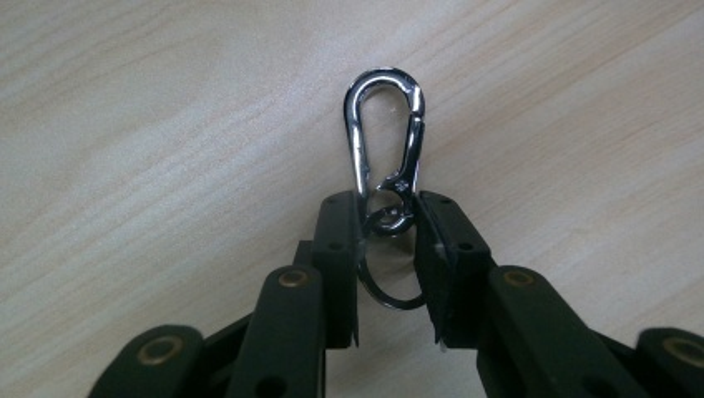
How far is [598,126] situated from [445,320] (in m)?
0.09

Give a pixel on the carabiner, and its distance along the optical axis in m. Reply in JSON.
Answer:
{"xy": [384, 138], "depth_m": 0.109}

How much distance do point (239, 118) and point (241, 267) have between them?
4.4cm

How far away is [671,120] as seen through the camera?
11.8cm

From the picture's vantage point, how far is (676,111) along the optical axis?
0.386 ft

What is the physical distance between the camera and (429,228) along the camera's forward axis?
8.3 cm

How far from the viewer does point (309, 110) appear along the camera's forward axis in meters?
0.11

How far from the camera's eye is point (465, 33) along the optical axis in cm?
10.8

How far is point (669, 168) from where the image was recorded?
0.12 metres

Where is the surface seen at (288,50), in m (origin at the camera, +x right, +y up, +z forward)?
(-0.018, 0.043, 0.103)

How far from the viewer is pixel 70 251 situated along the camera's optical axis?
0.10 meters

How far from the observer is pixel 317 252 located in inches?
2.79

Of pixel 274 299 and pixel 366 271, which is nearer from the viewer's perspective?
pixel 274 299

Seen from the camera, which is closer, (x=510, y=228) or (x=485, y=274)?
(x=485, y=274)

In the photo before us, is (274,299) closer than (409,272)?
Yes

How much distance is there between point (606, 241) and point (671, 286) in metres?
0.03

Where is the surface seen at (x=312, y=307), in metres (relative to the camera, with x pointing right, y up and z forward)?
(-0.007, -0.018, 0.061)

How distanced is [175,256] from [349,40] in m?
0.08
